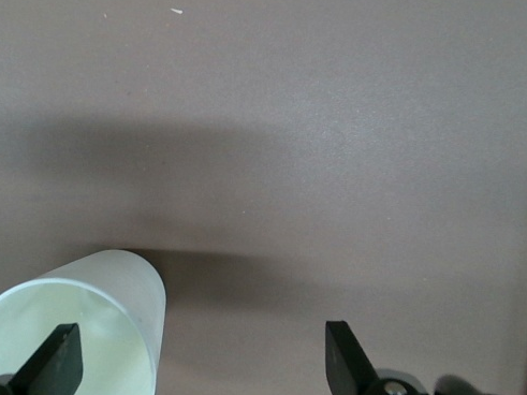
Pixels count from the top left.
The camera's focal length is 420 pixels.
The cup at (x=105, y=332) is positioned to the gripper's left.
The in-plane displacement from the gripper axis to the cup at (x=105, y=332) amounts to 6.1 centimetres left and 3.9 centimetres down.
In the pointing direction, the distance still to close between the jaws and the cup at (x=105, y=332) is 7.3 centimetres.
